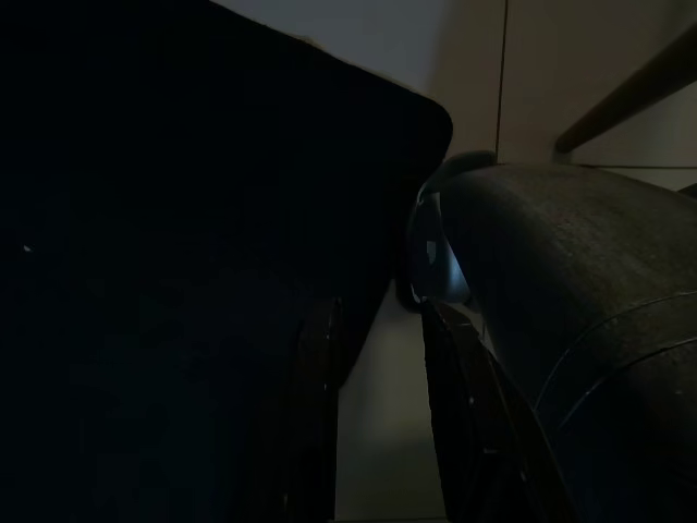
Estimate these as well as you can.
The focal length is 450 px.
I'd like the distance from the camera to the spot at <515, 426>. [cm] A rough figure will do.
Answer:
~7 centimetres
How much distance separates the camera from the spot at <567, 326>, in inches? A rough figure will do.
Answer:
~5 inches
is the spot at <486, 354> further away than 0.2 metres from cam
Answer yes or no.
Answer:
No
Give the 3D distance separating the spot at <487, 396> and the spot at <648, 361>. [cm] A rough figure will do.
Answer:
~6 centimetres
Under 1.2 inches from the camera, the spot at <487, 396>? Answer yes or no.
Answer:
No
